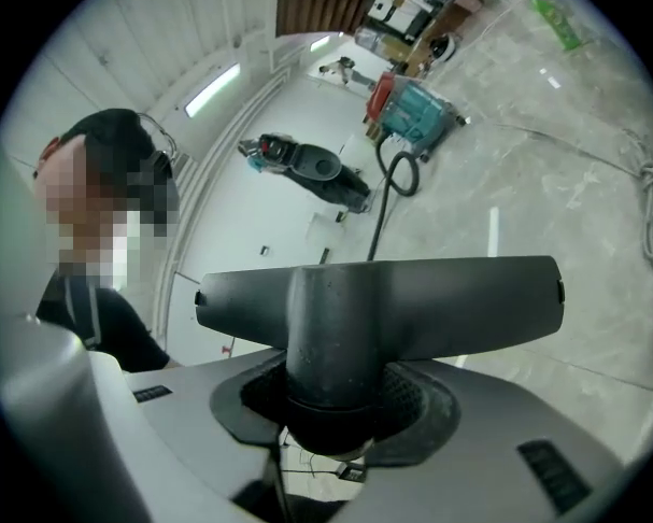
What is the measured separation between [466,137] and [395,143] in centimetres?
117.0

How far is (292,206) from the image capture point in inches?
118.80

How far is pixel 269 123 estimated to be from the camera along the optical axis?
2809 millimetres

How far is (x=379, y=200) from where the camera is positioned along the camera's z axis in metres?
1.334

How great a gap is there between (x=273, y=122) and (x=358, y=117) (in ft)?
6.598

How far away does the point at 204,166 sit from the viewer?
87.72 inches

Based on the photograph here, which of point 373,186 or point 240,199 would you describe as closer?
point 373,186

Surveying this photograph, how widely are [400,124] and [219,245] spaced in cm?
321.3

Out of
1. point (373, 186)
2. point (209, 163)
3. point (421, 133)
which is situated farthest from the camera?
point (209, 163)

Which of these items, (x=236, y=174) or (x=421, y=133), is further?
(x=236, y=174)

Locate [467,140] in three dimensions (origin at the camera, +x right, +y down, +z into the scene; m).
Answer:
(0.598, -0.530, 0.462)

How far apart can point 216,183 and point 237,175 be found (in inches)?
16.99

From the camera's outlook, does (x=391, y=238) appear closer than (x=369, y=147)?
Yes

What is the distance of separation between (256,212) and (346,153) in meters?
2.020

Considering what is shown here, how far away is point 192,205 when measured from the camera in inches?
93.35

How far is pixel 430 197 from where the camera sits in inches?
25.11

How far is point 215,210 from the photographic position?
273.1 cm

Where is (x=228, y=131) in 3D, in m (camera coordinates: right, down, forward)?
(-1.829, -2.388, 2.310)

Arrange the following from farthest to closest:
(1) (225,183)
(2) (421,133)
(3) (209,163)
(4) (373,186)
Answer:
(1) (225,183) → (3) (209,163) → (4) (373,186) → (2) (421,133)

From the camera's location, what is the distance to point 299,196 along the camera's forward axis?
119.51 inches

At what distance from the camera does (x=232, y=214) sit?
2.806m

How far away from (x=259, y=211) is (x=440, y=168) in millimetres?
2952

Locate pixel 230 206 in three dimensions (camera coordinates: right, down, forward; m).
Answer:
(-1.823, -1.054, 2.790)
